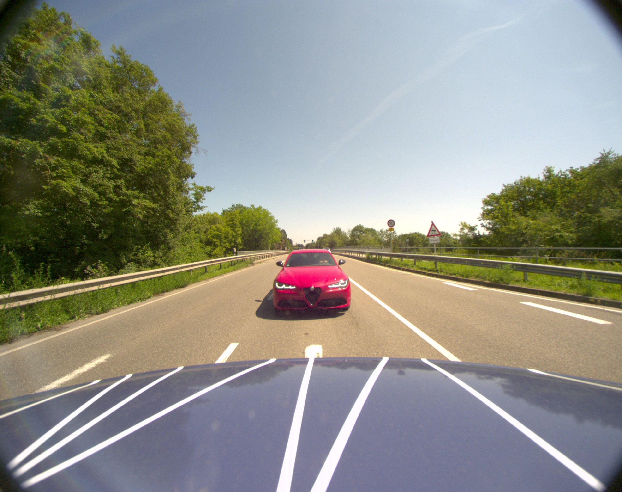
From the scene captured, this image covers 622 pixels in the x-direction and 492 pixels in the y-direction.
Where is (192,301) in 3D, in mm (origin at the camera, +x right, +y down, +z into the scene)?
(-3866, 1706, 7073)

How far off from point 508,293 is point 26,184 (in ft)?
52.9

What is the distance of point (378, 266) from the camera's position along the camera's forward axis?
16.8m

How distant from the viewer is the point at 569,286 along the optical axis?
20.6 feet

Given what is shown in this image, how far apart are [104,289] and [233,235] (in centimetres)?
5262

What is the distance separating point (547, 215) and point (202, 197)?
33.7 meters

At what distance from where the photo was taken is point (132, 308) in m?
6.39

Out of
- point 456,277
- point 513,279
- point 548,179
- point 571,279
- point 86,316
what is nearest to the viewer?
point 86,316

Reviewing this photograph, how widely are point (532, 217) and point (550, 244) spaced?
654cm

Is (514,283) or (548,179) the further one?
(548,179)

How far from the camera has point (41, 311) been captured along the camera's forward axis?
4.32 metres

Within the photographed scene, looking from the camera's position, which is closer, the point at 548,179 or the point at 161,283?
the point at 161,283

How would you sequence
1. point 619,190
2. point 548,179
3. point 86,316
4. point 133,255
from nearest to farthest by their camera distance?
point 86,316 < point 133,255 < point 619,190 < point 548,179

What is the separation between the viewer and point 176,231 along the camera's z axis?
13373mm

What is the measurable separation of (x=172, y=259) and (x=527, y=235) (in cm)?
2651

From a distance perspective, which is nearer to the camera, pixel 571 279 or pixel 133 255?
pixel 571 279

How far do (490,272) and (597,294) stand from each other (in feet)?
12.0

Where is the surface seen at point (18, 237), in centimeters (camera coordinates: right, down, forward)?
(-918, -34, 683)

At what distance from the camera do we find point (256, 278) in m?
12.0

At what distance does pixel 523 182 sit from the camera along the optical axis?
24.3 meters

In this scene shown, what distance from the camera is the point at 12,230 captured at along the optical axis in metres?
6.54

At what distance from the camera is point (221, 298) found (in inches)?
290

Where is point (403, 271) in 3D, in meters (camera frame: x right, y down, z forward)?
(5.44, 1.37, 12.98)
